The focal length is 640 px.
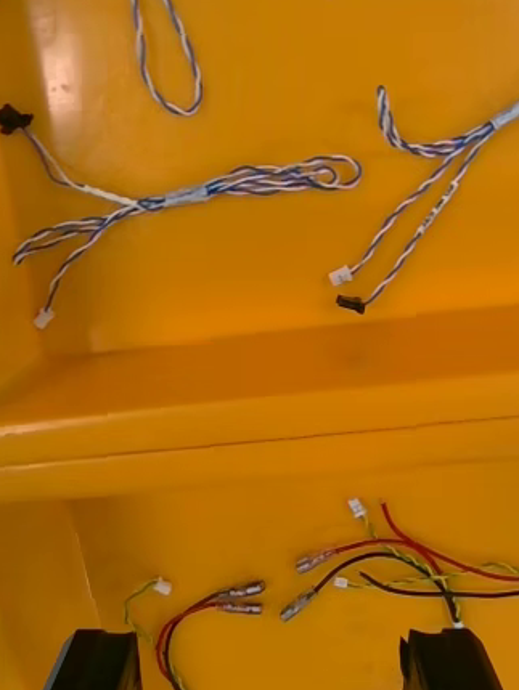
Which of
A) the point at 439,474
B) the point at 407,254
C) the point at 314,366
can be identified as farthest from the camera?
the point at 439,474

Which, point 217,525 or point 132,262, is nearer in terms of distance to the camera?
point 132,262

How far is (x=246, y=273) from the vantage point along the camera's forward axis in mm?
260

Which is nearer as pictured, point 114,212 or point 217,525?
point 114,212

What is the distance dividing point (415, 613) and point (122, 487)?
0.163 meters

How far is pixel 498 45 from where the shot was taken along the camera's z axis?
0.747ft

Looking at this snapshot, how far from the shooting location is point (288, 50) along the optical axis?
0.235 m

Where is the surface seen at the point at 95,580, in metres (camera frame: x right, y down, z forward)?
(-0.080, 0.115, 0.310)

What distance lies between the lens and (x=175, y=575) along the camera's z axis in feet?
0.997

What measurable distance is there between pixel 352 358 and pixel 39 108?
6.14 inches

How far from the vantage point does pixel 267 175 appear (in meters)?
0.245

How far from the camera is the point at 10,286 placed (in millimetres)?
260

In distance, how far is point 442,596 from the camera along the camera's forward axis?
29.4 centimetres

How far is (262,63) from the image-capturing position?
23.7 cm

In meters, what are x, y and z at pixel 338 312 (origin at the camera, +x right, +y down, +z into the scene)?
(0.032, -0.014, 0.262)

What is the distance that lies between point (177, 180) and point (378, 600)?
211 millimetres

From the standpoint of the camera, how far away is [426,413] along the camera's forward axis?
20.4 centimetres

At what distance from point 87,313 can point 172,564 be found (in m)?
0.126

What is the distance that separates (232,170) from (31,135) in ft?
0.266

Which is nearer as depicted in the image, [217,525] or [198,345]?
[198,345]

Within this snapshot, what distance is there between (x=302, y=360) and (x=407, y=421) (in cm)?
4.7

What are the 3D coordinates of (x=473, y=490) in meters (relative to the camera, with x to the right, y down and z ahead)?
(0.094, 0.064, 0.278)

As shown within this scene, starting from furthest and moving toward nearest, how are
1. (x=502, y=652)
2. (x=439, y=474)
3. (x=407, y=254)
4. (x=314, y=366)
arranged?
(x=502, y=652) > (x=439, y=474) > (x=407, y=254) > (x=314, y=366)
